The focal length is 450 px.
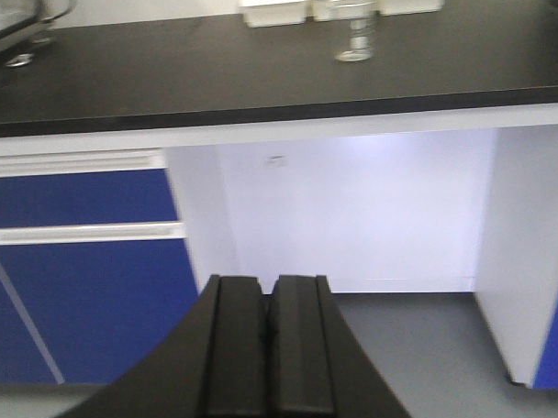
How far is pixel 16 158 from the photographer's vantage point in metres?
0.748

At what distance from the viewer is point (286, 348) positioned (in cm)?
8.7

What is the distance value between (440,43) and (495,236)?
47.6cm

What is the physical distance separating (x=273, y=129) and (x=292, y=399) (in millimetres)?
612

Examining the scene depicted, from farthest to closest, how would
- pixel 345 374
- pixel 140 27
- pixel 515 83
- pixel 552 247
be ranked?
pixel 140 27 > pixel 552 247 > pixel 515 83 > pixel 345 374

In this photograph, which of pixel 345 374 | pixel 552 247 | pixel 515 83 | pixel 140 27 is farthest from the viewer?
pixel 140 27

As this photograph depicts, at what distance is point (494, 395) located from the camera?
3.430 ft

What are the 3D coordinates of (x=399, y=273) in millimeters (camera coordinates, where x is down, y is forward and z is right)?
(183, 1301, 342)

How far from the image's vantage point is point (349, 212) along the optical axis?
3.970 feet

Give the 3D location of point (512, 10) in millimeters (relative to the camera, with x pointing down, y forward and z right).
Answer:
(-430, 978, 504)

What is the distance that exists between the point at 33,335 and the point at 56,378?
14.3cm

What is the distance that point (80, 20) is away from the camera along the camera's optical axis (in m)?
1.291

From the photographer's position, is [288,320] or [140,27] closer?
[288,320]

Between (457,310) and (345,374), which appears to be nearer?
(345,374)

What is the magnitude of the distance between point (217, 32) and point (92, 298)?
0.683 m

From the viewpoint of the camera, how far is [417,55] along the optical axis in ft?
2.558

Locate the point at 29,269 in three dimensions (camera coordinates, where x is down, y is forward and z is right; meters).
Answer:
(0.119, 0.904, -0.495)

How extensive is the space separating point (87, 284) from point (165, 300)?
6.25 inches

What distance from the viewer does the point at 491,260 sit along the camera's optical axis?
1.105 m

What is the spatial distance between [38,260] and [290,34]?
711 mm

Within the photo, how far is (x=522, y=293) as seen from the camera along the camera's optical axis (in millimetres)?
944

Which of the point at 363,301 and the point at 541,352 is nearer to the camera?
the point at 541,352

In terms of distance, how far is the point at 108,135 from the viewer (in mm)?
693
